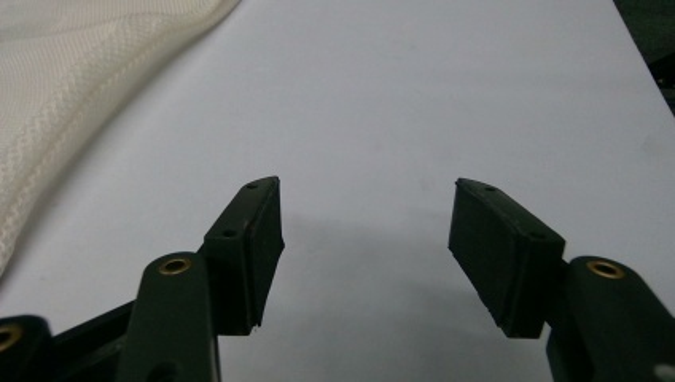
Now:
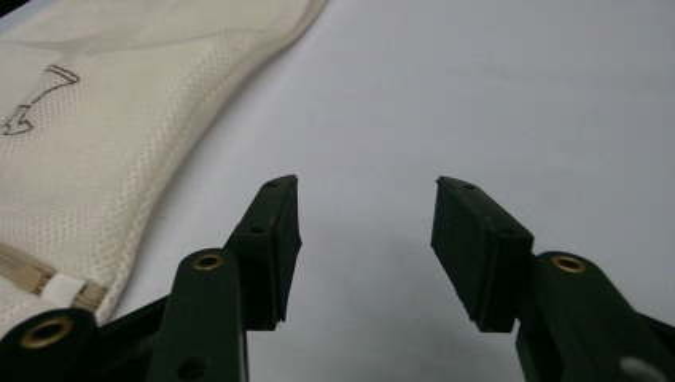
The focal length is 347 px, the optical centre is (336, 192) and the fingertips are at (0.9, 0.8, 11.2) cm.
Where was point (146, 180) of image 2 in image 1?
[30, 162]
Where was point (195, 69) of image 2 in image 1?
[92, 49]
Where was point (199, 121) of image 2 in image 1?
[100, 104]
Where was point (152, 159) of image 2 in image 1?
[36, 140]
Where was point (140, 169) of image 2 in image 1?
[21, 151]
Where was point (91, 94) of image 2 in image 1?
out of view
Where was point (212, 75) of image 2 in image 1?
[113, 56]
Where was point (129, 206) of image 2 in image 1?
[5, 189]
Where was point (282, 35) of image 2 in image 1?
[197, 20]
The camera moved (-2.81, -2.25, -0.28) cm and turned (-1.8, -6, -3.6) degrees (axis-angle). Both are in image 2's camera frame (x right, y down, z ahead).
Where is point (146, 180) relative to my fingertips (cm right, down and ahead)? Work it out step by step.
Match in image 1: (30, 162)
Lens distortion: small
With the camera's turn undone = (30, 162) rotated by (1.8, 6, 3.6) degrees = (91, 137)
Disparity in x = 91 - 146 = -55 px
Pixels from centre = 91 - 336 = -245 px
Depth = (focal length * move right - pixels from centre * move ahead) / disparity = (347 * (-2.81) - (-245) * (-0.28)) / (-55) = (-975.07 - 68.6) / (-55) = -1043.67 / (-55) = 19.0 cm
Right of the camera = (x - centre x) * depth / focal length = (146 - 336) * 19.0 / 347 = -10.4 cm
Down from the camera = (y - centre y) * depth / focal length = (180 - 192) * 19.0 / 347 = -0.7 cm
Offset = (right, down, depth) - fingertips = (-10.4, -0.7, 19.0) - (0.9, 0.8, 11.2) = (-11.3, -1.5, 7.8) cm
Would closing now pinch that exact spot? no
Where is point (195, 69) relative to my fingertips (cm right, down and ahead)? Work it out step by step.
Match in image 1: (92, 49)
Lens distortion: small
With the camera's turn undone = (92, 49) rotated by (1.8, 6, 3.6) degrees = (149, 32)
Disparity in x = 149 - 195 = -46 px
Pixels from centre = 149 - 336 = -187 px
Depth = (focal length * move right - pixels from centre * move ahead) / disparity = (347 * (-2.81) - (-187) * (-0.28)) / (-46) = (-975.07 - 52.36) / (-46) = -1027.43 / (-46) = 22.3 cm
Right of the camera = (x - centre x) * depth / focal length = (195 - 336) * 22.3 / 347 = -9.1 cm
Down from the camera = (y - centre y) * depth / focal length = (69 - 192) * 22.3 / 347 = -7.9 cm
Offset = (right, down, depth) - fingertips = (-9.1, -7.9, 22.3) - (0.9, 0.8, 11.2) = (-10.0, -8.7, 11.1) cm
Would closing now pinch that exact spot? no
